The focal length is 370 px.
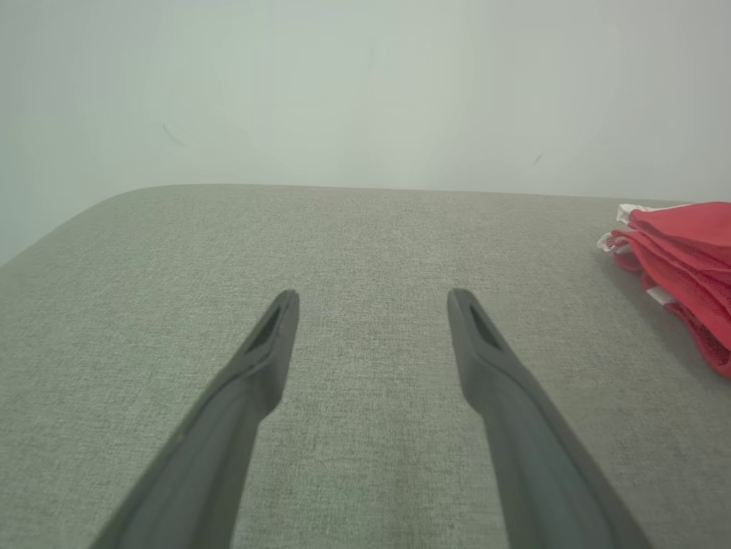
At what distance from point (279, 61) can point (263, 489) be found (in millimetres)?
554

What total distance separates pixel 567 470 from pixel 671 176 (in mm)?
734

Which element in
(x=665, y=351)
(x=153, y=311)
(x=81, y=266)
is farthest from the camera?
(x=81, y=266)

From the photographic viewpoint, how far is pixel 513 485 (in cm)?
6.4

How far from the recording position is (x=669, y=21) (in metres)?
0.481

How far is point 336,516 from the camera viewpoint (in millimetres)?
152

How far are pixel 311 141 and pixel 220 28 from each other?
7.49 inches

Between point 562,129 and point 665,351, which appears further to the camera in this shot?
point 562,129

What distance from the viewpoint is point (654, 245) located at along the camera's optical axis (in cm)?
24.8

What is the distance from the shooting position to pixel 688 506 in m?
0.151

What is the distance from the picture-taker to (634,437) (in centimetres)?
17.5

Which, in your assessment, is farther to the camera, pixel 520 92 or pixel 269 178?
pixel 269 178

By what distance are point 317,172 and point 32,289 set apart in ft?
1.383

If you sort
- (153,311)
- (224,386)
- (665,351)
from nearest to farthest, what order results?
(224,386) < (665,351) < (153,311)

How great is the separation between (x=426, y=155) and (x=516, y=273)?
36.7cm

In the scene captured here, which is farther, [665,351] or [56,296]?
[56,296]

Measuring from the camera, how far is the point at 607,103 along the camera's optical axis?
0.538 metres

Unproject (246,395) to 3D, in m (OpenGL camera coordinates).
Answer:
(-0.024, -0.025, -0.074)

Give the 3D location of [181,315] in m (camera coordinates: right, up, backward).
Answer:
(-0.123, -0.027, -0.245)

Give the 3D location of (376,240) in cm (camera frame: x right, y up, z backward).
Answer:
(1.0, 2.9, -31.9)

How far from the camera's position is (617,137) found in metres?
0.562

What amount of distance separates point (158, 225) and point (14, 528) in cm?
27.2

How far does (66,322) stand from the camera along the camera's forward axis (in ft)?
0.801
